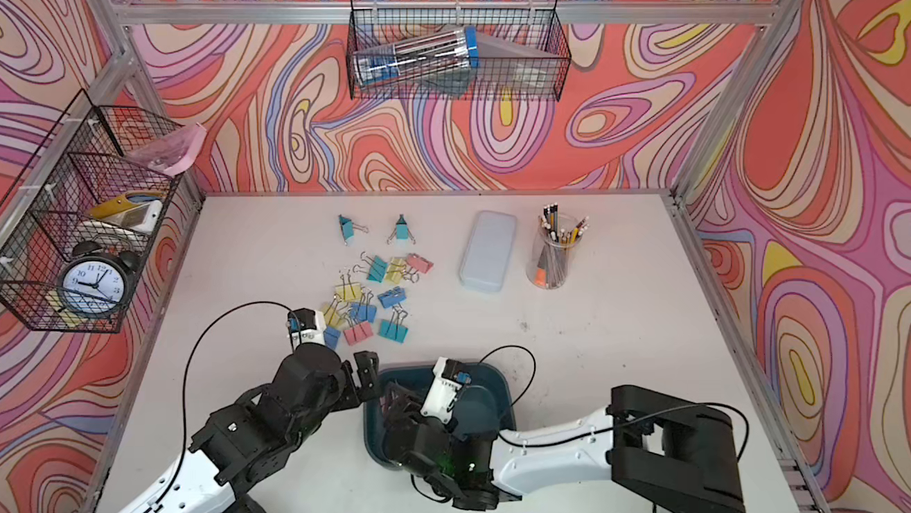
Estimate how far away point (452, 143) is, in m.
1.167
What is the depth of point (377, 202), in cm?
126.6
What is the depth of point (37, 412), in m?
0.752
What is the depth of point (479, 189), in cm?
125.8
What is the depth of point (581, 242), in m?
0.958
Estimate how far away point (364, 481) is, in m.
0.821
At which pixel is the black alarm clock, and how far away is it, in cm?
(93, 285), 68.6 cm
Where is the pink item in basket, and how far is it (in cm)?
(172, 153), 78.6 cm
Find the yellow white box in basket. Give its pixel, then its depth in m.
(141, 213), 0.752 m
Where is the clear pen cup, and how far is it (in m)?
(556, 237), 0.933 m
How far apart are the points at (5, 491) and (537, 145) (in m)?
1.120
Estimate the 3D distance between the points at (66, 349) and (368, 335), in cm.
50.0
